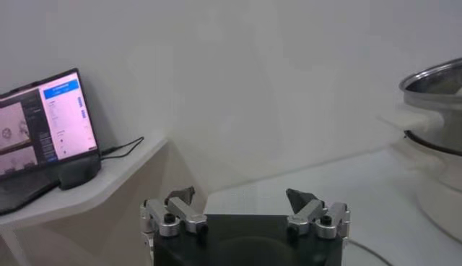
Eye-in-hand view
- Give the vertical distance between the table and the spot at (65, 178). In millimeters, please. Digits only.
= 237
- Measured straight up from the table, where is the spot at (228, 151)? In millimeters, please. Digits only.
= 109
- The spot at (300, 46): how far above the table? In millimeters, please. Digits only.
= 321
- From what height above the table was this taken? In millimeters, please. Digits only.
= 333
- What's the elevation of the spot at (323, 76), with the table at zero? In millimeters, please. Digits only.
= 230
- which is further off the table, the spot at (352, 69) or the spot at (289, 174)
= spot at (352, 69)
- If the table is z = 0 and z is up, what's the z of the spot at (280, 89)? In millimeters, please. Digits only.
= 233
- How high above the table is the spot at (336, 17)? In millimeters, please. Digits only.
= 358
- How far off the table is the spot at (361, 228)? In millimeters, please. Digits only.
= 0
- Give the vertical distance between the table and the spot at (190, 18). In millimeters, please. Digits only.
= 471
